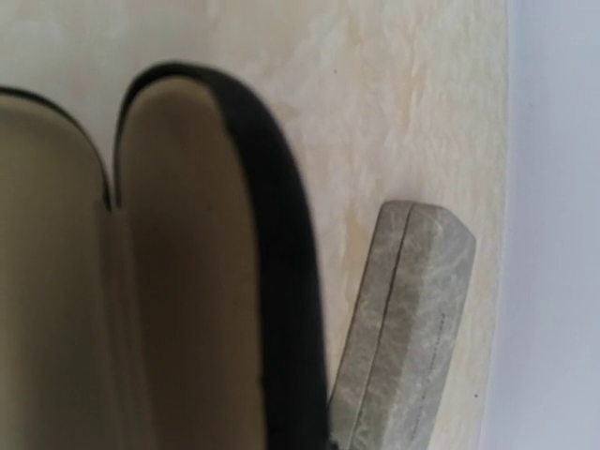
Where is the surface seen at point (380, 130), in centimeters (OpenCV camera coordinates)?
(4.2, -4.7, 23.1)

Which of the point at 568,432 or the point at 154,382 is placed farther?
the point at 568,432

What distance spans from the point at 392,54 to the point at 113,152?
0.531 feet

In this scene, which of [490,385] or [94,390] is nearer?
[94,390]

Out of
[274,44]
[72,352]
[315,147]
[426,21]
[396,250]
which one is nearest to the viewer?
[72,352]

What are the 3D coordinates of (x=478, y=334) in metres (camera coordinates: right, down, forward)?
(0.169, 0.101, 0.420)

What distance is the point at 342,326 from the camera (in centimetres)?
22.5

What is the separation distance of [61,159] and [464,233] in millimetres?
200

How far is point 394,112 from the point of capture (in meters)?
0.24

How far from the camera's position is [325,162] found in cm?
19.9

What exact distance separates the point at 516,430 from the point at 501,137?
1.135ft

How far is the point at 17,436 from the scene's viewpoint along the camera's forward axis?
10.2 centimetres

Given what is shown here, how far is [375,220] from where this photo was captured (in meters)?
0.24

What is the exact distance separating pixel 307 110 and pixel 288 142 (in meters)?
0.02

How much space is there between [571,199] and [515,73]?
0.445 feet

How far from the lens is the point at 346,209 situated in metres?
0.21

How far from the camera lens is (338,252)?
0.21 m

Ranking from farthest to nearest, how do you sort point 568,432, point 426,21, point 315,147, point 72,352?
point 568,432, point 426,21, point 315,147, point 72,352

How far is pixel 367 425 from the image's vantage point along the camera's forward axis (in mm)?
210

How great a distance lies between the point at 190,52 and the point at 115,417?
109 millimetres

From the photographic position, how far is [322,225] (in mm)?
202

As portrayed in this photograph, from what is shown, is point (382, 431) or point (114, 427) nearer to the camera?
point (114, 427)

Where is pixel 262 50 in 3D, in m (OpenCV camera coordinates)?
(-0.011, -0.061, 0.162)
